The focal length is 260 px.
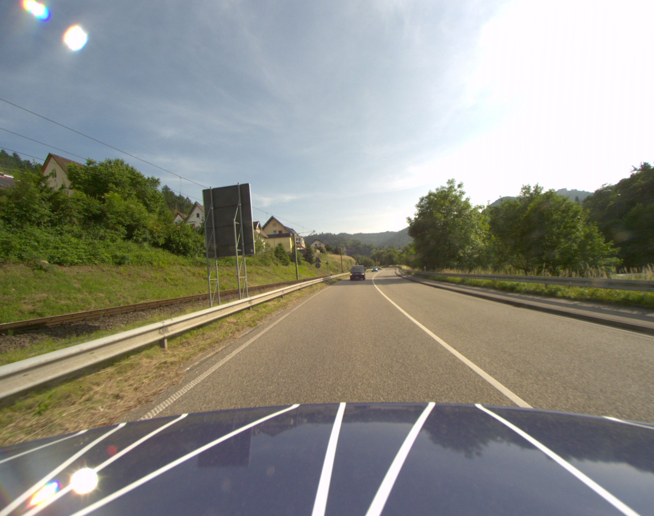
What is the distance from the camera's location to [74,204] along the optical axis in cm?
1999

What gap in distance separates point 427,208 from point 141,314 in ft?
103

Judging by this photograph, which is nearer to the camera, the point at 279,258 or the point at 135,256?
the point at 135,256

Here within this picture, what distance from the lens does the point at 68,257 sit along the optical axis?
59.1ft

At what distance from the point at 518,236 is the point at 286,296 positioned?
37.8 m

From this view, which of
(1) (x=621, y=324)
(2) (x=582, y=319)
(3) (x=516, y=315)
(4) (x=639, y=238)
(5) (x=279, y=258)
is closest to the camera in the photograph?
(1) (x=621, y=324)

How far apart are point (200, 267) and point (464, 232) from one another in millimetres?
31400

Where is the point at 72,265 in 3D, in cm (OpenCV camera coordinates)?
(-1643, 59, 1819)

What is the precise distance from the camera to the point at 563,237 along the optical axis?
1193 inches

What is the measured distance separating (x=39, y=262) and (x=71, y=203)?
5.81 m

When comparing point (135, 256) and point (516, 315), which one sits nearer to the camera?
point (516, 315)

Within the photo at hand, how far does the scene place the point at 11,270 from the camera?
15091 mm

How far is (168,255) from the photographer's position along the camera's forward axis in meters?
26.8

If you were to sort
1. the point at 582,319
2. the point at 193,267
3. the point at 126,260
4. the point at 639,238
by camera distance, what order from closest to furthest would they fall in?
the point at 582,319, the point at 126,260, the point at 193,267, the point at 639,238

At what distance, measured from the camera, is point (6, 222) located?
16.6 meters

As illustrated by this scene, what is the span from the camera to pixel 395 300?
1344 cm

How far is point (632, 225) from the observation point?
60822mm

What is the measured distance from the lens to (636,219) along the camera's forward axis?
62.1 meters

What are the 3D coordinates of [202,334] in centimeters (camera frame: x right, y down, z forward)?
(-284, 178, 617)

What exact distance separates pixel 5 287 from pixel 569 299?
24.9 m

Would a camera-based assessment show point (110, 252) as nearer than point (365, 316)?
No

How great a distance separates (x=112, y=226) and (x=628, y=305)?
30588mm

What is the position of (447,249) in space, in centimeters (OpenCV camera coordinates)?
(1341, -94, 2841)
